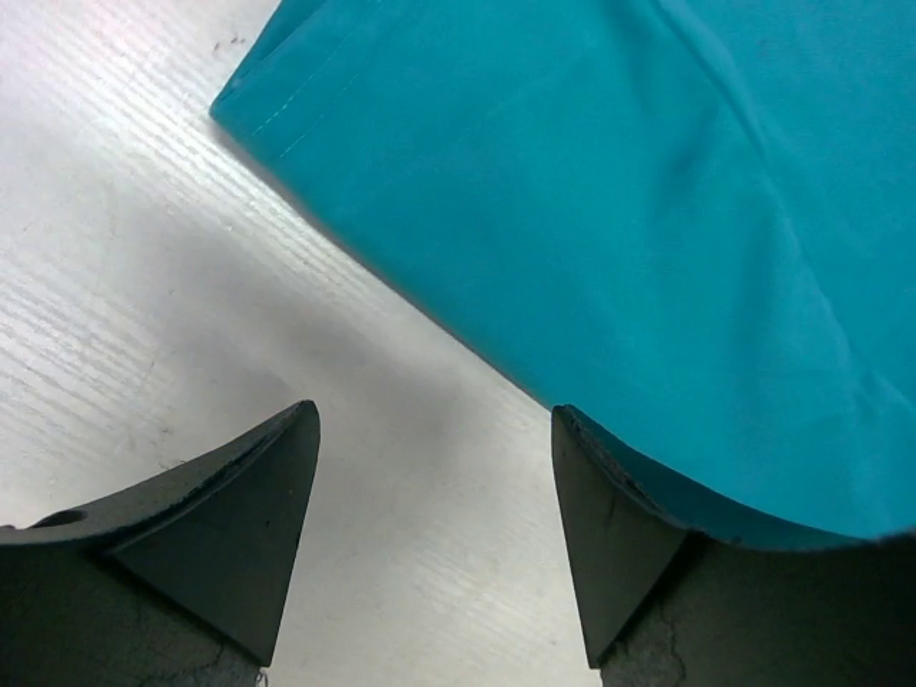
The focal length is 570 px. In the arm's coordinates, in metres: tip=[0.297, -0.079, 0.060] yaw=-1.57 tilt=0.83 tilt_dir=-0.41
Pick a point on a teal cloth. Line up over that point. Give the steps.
Teal cloth: pixel (647, 199)
Where the gripper would land: (391, 385)
Offset right in the image ~ 0.097 m
Offset up in the image ~ 0.065 m
Image right, in the arm's axes = (cos(yaw), sin(yaw)) = (cos(-1.57), sin(-1.57)) = (0.001, -1.000)
Image up, in the arm's axes = (-sin(yaw), cos(yaw)) = (1.000, 0.001)
Move = offset right * image right + offset up * image up = 0.097 * (0.001, -1.000) + 0.065 * (1.000, 0.001) = (0.065, -0.097) m
New position = tip + move = (0.297, -0.079) + (0.065, -0.097) = (0.362, -0.176) m
Length of the move = sqrt(0.065**2 + (-0.097)**2) = 0.117 m
Lined up before moving (within 0.02 m)? 0.117 >= 0.02, so no
